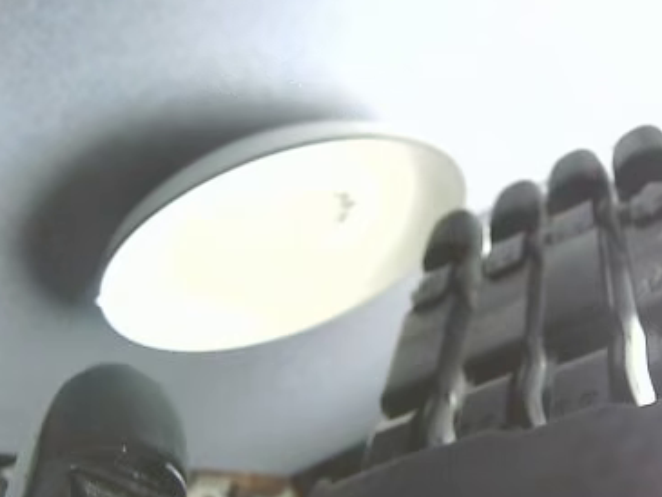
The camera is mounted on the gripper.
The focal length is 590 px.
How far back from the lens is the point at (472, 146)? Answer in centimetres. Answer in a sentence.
It's about 35 centimetres away.
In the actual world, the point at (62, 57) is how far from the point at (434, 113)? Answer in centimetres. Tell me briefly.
Estimated: 16 centimetres.
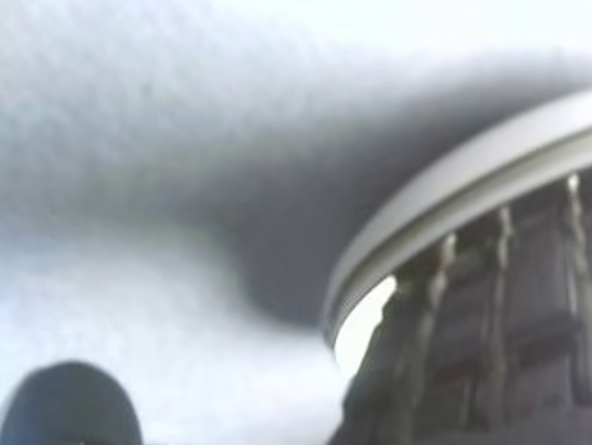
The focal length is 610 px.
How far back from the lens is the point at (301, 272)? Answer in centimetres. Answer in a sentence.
It's about 25 centimetres away.
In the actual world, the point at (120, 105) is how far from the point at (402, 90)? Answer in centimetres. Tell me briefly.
Estimated: 7 centimetres.
